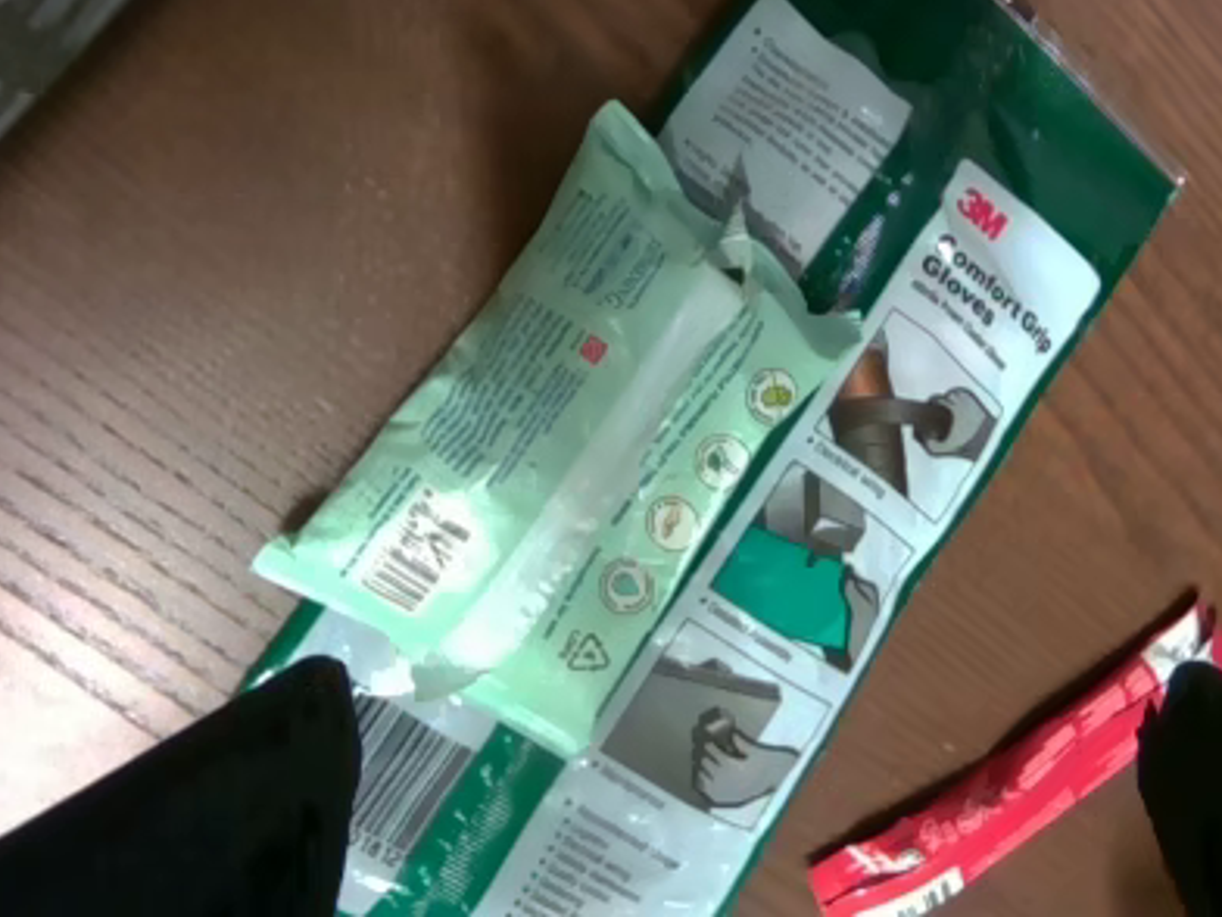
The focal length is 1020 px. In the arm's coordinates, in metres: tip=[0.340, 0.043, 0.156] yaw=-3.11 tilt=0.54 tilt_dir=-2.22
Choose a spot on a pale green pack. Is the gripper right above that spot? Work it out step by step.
Pale green pack: at (506, 528)
Going straight down, the gripper lands at: (522, 487)
Offset right in the picture ≈ -0.003 m
Offset up in the picture ≈ -0.009 m
Picture right, in the arm's axes = (cos(yaw), sin(yaw)) = (cos(-3.11), sin(-3.11)) = (-1.000, -0.032)
Picture up, in the arm's axes = (-sin(yaw), cos(yaw)) = (0.032, -1.000)
Move = offset right × picture right + offset up × picture up = -0.003 × (-1.000, -0.032) + (-0.009) × (0.032, -1.000) = (0.003, 0.009) m
Goal = tip + move = (0.340, 0.043) + (0.003, 0.009) = (0.343, 0.052) m
Length of the move = √(0.003² + 0.009²) = 0.009 m
Lined up (within 0.02 m)? 0.009 < 0.02, so yes
